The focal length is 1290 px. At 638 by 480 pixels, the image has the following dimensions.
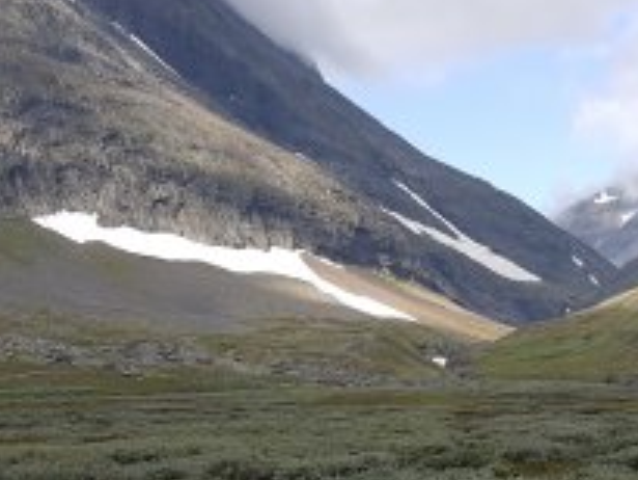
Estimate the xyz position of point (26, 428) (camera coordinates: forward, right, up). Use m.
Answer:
(76.44, -16.38, -10.84)

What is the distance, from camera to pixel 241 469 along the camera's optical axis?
48280 mm

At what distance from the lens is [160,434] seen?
6880cm

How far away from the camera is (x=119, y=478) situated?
46.3 m

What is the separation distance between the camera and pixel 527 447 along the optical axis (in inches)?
2183

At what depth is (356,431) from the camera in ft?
226

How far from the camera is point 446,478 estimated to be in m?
40.7

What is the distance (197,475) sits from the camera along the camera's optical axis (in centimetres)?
4744

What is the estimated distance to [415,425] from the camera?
74.3 metres

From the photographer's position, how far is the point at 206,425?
257 ft
